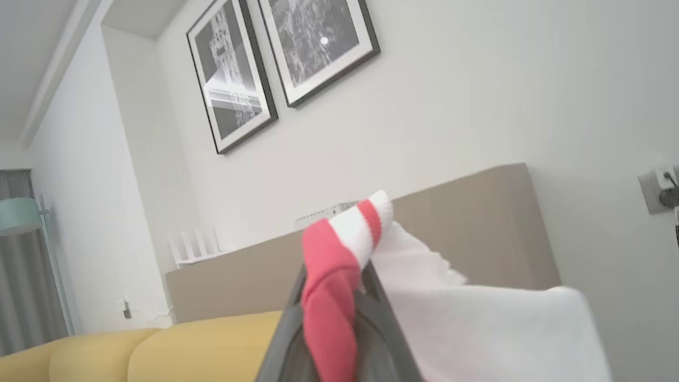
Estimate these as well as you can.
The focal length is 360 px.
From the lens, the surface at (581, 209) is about 0.88 m away.
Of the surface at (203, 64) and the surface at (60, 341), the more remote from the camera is the surface at (60, 341).
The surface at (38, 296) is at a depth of 2.72 m.
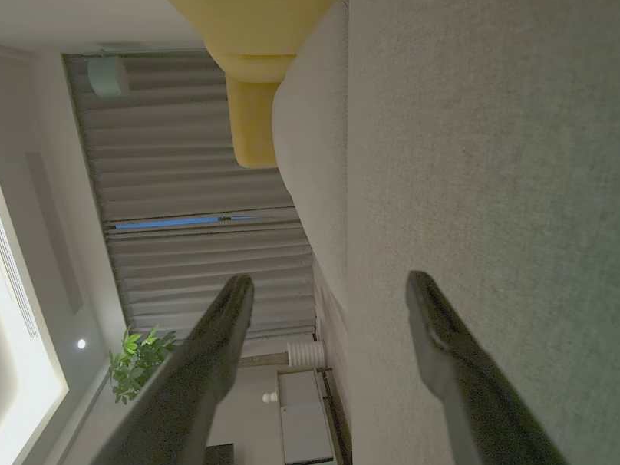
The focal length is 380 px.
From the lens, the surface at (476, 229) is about 0.16 m away.
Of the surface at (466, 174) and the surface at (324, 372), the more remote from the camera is the surface at (324, 372).
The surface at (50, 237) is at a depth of 3.35 m.
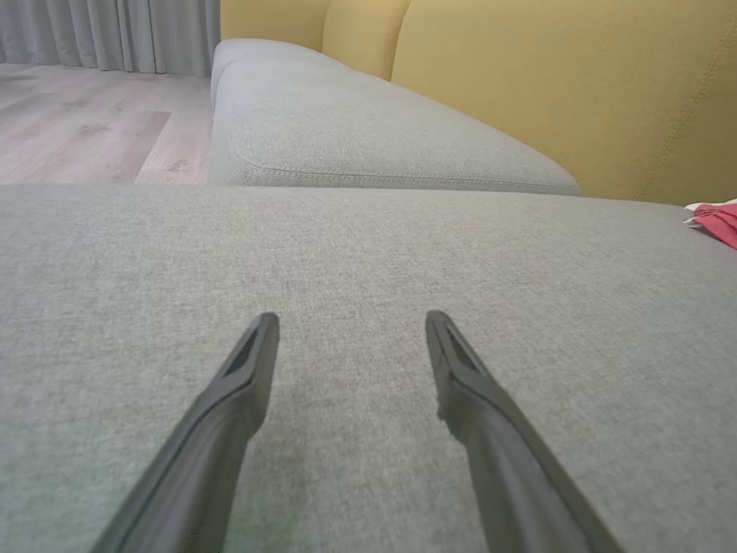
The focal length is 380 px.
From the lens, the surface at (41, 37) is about 2.53 m away.
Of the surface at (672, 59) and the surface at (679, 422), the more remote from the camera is the surface at (672, 59).
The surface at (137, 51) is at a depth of 2.77 m.
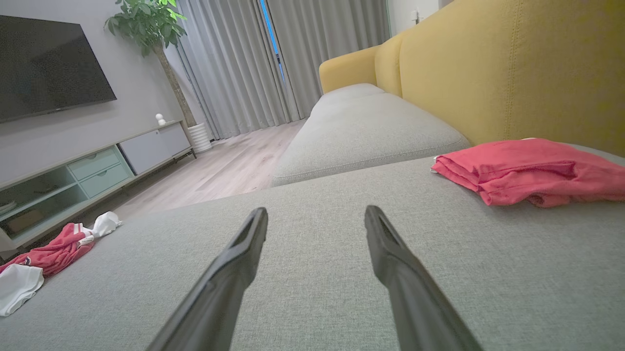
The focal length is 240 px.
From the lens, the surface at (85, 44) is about 2.16 m away.
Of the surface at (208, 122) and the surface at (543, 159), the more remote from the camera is the surface at (208, 122).
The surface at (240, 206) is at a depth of 0.44 m.
